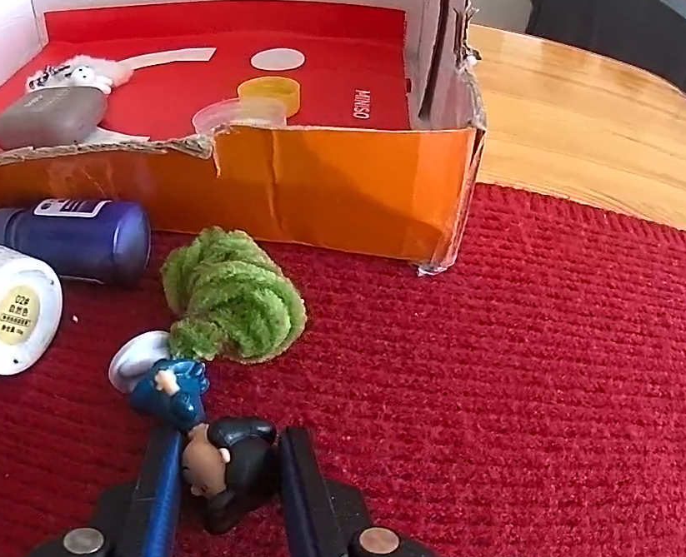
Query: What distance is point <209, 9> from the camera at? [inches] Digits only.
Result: 11.9
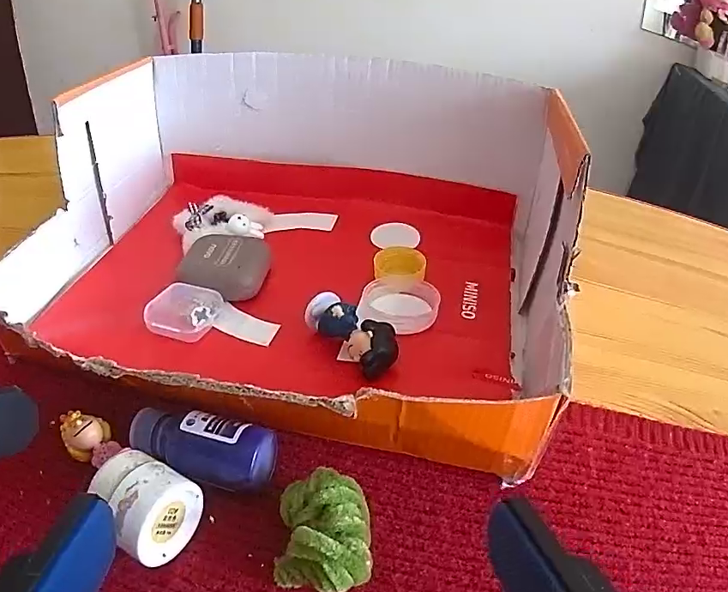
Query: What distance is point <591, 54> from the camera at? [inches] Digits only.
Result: 43.2
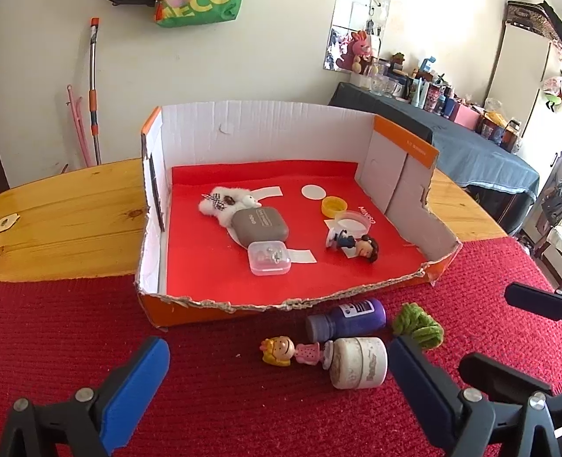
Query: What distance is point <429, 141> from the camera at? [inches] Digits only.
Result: 29.3
